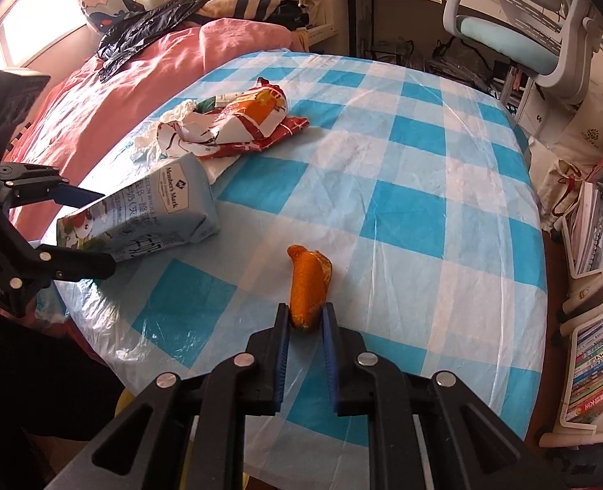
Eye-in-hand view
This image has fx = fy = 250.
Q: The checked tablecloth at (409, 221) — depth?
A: About 15.5 centimeters
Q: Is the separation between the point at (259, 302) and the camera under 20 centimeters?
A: Yes
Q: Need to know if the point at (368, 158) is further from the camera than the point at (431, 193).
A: Yes
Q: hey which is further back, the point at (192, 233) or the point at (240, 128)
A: The point at (240, 128)
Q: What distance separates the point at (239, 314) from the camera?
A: About 13.3 centimeters
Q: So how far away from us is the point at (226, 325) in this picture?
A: About 12.9 centimeters
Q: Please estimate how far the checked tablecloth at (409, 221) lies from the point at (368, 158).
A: About 6.9 centimeters
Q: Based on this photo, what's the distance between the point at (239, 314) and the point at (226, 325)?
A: About 1.0 centimeters
